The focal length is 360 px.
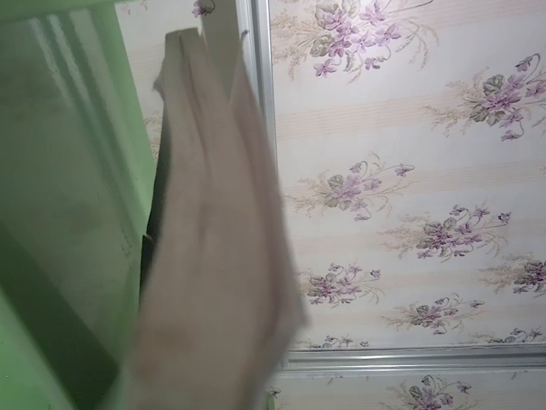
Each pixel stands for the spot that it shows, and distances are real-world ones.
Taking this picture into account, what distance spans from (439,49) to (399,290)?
1.452ft

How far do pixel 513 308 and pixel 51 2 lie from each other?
0.92 metres

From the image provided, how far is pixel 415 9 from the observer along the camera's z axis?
0.42 metres

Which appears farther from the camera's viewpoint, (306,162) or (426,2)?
(306,162)

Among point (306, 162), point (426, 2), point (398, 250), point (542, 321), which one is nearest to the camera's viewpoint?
point (426, 2)

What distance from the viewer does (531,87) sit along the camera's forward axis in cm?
50.6

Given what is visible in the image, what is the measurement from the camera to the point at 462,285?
764mm

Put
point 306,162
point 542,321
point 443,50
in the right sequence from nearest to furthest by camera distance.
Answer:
1. point 443,50
2. point 306,162
3. point 542,321

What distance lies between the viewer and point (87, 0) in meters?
0.06

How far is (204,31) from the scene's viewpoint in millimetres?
392

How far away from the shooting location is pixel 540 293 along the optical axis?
791 millimetres

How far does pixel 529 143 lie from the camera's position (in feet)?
1.86

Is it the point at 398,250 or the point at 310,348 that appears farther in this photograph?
the point at 310,348

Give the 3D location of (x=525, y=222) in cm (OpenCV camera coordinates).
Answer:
(38.5, 2.2, 67.3)

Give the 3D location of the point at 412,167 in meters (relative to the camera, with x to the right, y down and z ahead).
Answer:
(0.192, -0.052, 0.575)

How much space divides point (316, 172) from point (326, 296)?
293 millimetres

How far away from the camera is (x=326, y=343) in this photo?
859 mm

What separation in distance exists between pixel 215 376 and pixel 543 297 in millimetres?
884

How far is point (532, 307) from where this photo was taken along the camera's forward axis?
81.4 centimetres

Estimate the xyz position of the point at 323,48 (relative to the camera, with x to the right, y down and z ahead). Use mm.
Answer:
(53, -169, 430)

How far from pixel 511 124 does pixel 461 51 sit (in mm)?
140

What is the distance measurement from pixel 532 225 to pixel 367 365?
0.41 meters

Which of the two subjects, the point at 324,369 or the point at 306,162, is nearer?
the point at 306,162
